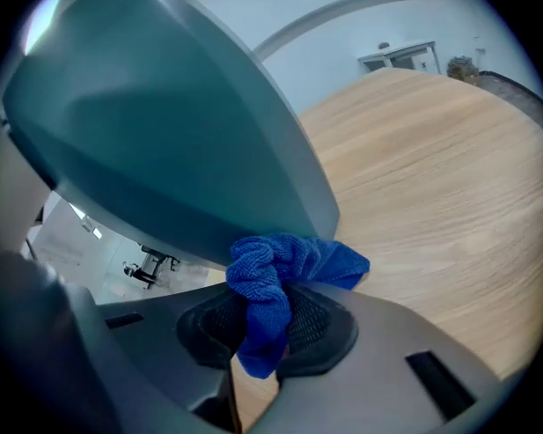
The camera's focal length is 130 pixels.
<question>Camera-to-blue cloth located at (x=292, y=260) range?
A: 9.4 cm B: 4.4 cm C: 19.9 cm</question>
<answer>A</answer>
<question>How far is the spot at pixel (x=214, y=293) to the spot at pixel (x=302, y=287)?
A: 5.5 cm B: 2.7 cm</question>
<answer>A</answer>
<question>Is the spot at pixel (x=341, y=114) or is the spot at pixel (x=365, y=217) the farther one from the camera?
A: the spot at pixel (x=341, y=114) B: the spot at pixel (x=365, y=217)</question>
<answer>A</answer>
<question>23 cm: is the spot at pixel (x=362, y=225) farther than that from the camera?
A: No B: Yes</question>
<answer>A</answer>
